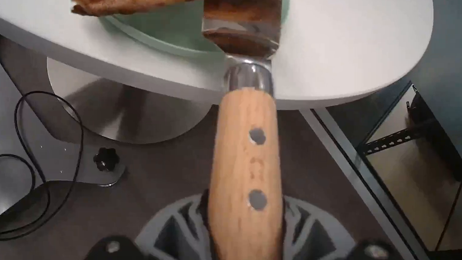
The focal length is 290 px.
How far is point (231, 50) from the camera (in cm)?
15.0
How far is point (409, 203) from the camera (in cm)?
127.0
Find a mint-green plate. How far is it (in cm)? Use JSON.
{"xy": [170, 29], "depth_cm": 20.6}
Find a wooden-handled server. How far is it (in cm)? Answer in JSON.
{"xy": [240, 21], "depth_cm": 14.4}
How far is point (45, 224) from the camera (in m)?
0.655
